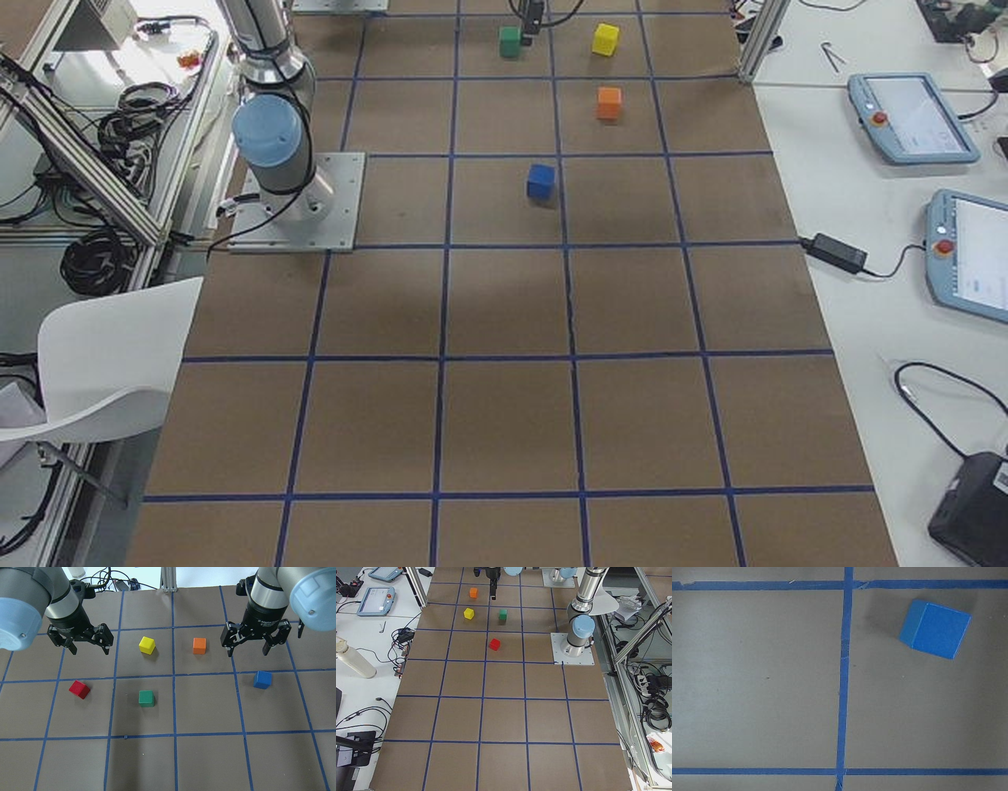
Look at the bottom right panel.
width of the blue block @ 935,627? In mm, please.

Probably around 63 millimetres.

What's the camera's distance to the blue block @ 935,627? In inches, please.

Close to 14.1 inches.

